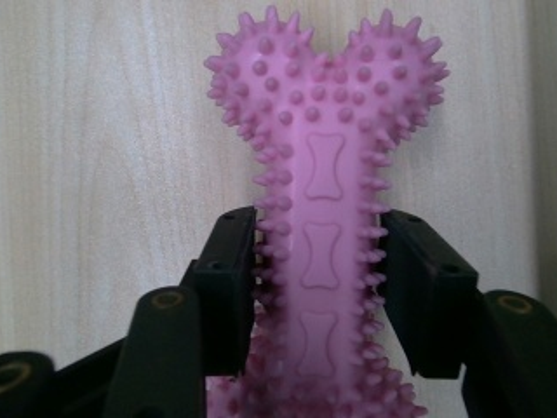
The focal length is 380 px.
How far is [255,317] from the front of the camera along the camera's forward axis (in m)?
0.08

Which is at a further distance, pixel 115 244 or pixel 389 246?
pixel 115 244

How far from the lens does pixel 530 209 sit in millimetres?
113

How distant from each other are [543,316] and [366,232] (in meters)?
0.03

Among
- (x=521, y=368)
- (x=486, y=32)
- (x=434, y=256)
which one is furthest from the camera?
(x=486, y=32)

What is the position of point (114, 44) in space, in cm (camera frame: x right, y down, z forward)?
(-5.1, -5.1, 11.8)

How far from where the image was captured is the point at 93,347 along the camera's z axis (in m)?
0.12

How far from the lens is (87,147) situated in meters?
0.12

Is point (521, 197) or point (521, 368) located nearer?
point (521, 368)

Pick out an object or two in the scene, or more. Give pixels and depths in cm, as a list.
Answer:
- pink spiky bone-shaped toy (329,164): 7.5 cm

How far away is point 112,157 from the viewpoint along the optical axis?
0.12 m

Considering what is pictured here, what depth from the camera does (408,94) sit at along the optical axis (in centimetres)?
7.5

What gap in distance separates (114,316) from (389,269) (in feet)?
0.28

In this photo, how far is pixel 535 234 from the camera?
11.3 cm

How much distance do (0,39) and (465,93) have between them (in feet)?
0.48

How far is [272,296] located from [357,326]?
0.02m

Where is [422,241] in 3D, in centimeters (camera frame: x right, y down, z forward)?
(2.9, 0.7, 7.7)

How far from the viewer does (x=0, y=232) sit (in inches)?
4.72
